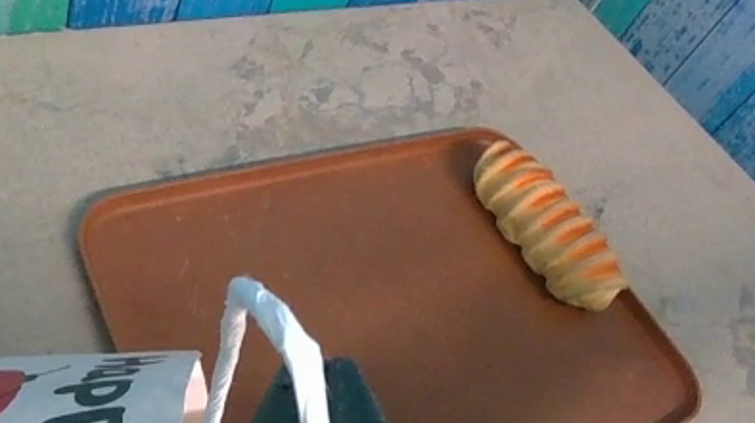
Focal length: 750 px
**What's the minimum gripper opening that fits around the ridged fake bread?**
2.1 in

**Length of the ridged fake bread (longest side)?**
5.5 in

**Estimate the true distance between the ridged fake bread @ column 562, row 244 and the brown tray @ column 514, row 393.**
4.6 in

